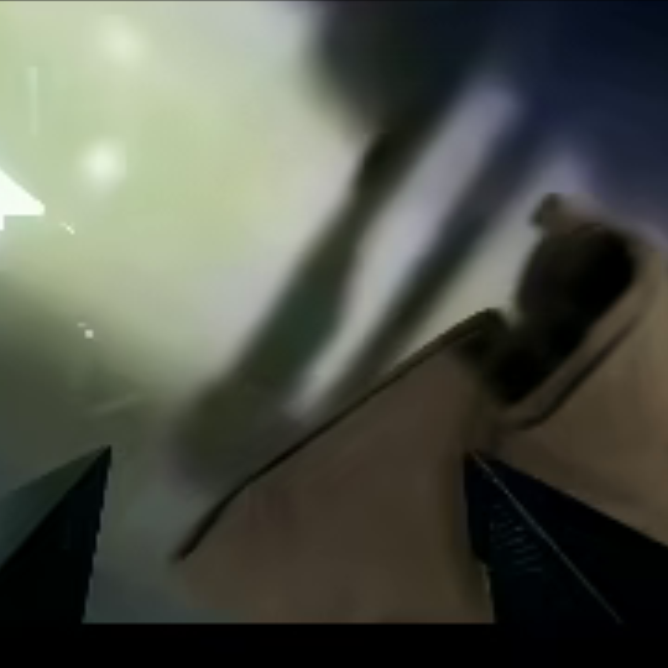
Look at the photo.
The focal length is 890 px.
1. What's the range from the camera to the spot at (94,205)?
10.8in
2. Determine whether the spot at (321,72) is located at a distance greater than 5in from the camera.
yes
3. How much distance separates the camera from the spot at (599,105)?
12.4in
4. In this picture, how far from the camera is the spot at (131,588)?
12.4in
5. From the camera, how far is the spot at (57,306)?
11.0in
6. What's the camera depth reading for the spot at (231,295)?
11.6in
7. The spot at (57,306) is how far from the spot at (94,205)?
1.4in
